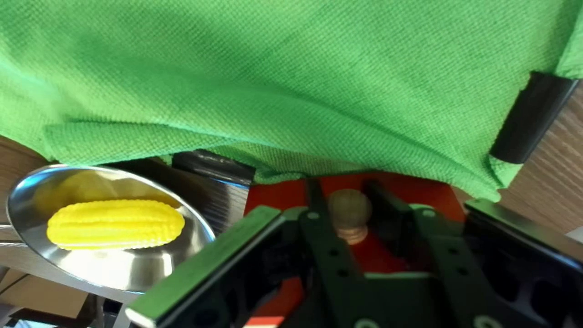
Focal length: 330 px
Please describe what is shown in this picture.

A robotic gripper is positioned over a red object with a rounded, knob-like top, beside a green cloth and a shiny metal pan containing a yellow ear of corn, on a wood-grain surface.

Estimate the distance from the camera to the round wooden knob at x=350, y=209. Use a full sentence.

As far as I can tell, the round wooden knob at x=350, y=209 is 16.5 centimeters from the camera.

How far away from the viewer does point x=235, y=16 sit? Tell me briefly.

Point x=235, y=16 lies at roughly 15.2 centimeters from the camera.

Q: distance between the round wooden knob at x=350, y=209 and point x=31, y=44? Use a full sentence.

Between the round wooden knob at x=350, y=209 and point x=31, y=44, the distance is 16.9 centimeters.

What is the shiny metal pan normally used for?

Cooking food.

